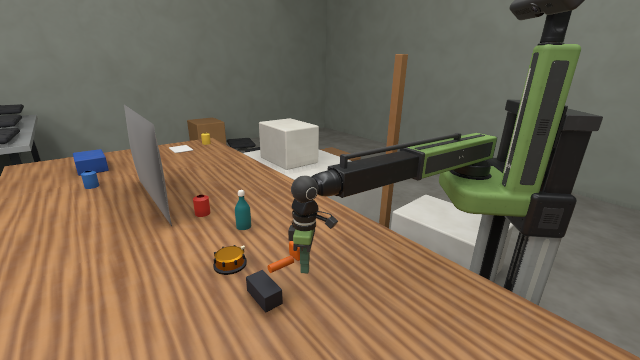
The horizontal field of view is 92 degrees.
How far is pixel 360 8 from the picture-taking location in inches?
223.60

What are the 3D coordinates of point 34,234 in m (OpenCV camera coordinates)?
(-1.180, 0.225, 1.281)

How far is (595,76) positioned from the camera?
3.399 m

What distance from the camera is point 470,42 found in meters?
4.328

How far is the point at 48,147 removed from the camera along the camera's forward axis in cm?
423.8

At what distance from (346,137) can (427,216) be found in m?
4.179

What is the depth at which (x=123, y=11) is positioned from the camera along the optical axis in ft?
14.163

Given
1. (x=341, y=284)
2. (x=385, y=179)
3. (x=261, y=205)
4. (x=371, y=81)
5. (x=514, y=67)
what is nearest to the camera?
(x=385, y=179)

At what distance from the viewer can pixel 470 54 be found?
436.2 cm

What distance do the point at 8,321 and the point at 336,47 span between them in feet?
21.129

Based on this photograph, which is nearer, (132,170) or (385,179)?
(385,179)

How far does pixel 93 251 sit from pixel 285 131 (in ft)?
5.169

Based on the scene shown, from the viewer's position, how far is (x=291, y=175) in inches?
98.07

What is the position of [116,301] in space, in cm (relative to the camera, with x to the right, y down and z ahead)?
(-61.6, 36.8, 93.9)

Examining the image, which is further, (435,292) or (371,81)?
(371,81)

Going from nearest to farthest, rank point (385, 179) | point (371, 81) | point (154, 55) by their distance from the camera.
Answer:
point (385, 179), point (154, 55), point (371, 81)

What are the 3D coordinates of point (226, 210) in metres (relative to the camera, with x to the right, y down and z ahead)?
(-0.456, 0.149, 1.510)

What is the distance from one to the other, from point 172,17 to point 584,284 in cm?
579.4

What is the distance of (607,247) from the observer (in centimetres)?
267.3

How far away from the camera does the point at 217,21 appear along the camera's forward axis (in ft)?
16.781

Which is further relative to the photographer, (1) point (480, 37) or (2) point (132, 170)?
(1) point (480, 37)

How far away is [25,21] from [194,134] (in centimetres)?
231.4

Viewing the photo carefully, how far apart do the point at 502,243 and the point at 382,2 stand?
16.478 ft
